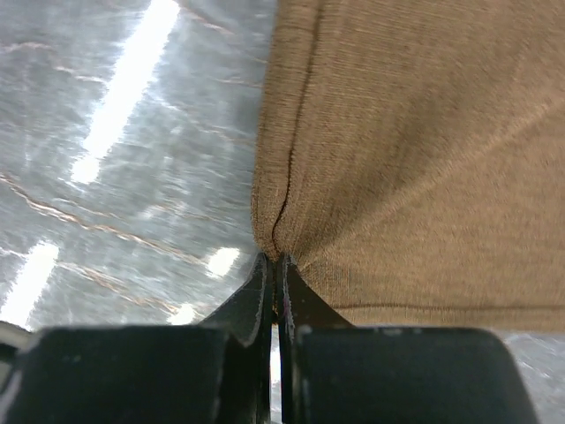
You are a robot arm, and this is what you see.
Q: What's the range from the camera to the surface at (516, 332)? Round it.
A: 20 centimetres
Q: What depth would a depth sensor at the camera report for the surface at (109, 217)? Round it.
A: 14 centimetres
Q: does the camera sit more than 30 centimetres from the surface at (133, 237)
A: no
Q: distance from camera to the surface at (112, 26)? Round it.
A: 12 centimetres
